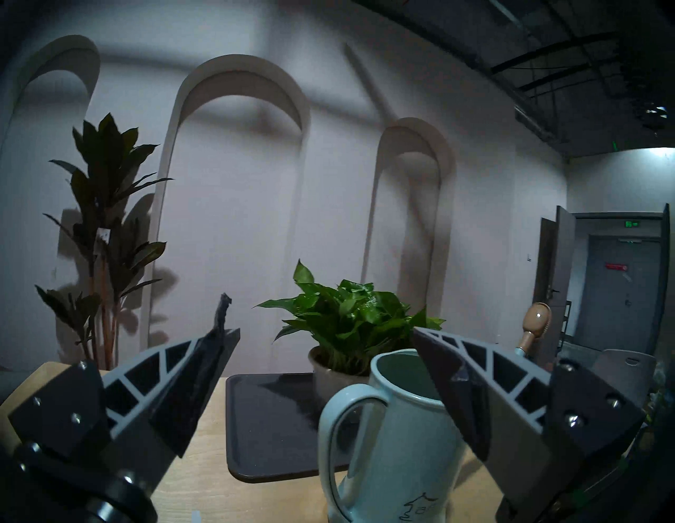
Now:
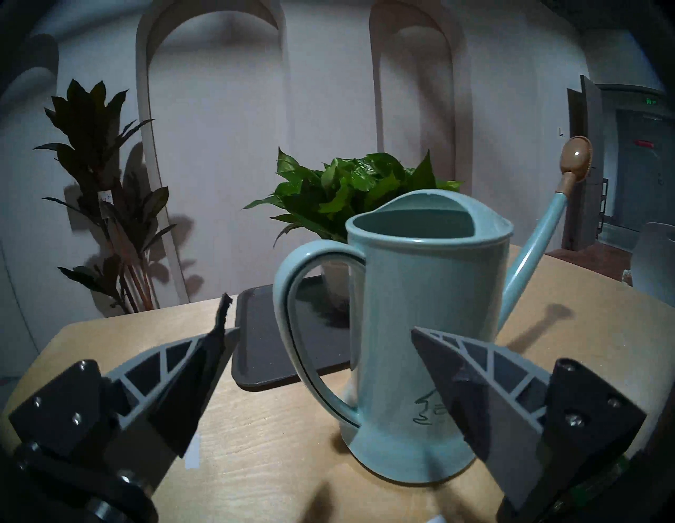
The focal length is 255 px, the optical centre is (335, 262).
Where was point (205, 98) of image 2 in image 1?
[224, 172]
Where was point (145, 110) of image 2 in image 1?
[165, 167]
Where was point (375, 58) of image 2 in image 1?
[377, 174]
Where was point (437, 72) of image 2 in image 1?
[425, 195]
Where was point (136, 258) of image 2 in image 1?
[111, 302]
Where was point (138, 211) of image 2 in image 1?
[129, 257]
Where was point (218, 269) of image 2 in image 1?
[187, 332]
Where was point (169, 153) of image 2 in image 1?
[175, 211]
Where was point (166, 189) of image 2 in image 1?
[163, 244]
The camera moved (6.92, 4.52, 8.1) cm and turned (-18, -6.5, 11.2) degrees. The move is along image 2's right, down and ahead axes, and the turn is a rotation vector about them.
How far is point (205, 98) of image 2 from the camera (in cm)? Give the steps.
Same point in image 1: (224, 172)
Lens distortion: too large to triangulate
Depth by eye ≈ 137.5 cm
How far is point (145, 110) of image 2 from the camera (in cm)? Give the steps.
Same point in image 1: (165, 167)
Lens distortion: too large to triangulate
Depth by eye ≈ 121.4 cm
